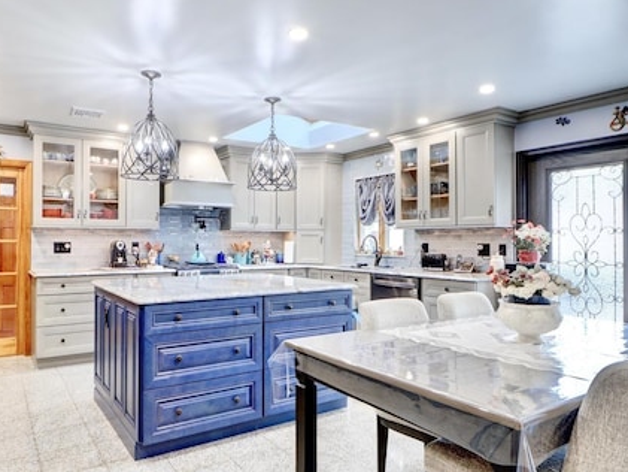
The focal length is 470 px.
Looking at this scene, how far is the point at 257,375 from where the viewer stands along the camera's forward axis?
2982 millimetres

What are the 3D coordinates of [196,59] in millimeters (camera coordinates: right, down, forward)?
(-816, -1208, 3129)

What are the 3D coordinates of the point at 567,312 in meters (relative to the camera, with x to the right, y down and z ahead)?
(2.28, 0.71, 4.61)

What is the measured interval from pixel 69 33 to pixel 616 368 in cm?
306

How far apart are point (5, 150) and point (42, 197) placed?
0.67m

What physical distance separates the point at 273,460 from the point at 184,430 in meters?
0.55

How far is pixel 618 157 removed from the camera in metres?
4.26

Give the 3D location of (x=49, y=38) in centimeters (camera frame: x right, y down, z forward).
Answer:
(-162, -121, 269)

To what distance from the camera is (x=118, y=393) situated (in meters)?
2.86

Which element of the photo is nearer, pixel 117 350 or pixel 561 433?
pixel 561 433

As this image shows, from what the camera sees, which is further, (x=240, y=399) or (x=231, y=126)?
(x=231, y=126)

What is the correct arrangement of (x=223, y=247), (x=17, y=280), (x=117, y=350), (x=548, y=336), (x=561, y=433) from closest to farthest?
(x=561, y=433) < (x=548, y=336) < (x=117, y=350) < (x=17, y=280) < (x=223, y=247)

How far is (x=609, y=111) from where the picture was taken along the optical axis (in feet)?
14.1

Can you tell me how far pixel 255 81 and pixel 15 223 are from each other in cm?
323

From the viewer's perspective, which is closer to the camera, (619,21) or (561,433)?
(561,433)

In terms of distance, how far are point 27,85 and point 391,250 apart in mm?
4435

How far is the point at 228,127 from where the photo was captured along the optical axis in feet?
16.6

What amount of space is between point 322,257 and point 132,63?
4.07m

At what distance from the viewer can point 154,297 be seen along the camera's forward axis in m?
2.62

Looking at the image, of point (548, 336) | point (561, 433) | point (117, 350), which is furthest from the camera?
point (117, 350)

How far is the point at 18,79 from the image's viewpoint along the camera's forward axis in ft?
11.0

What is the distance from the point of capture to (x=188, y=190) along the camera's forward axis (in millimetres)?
5417

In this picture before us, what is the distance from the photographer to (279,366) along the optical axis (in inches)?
90.0
